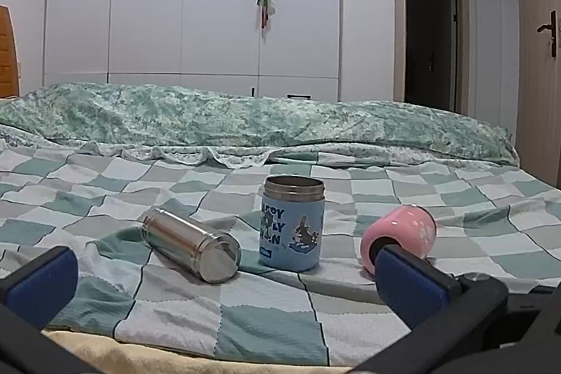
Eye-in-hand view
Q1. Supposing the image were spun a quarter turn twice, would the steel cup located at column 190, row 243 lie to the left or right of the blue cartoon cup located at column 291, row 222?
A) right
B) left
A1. A

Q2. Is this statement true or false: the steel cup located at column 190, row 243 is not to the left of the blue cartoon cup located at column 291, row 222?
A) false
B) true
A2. A

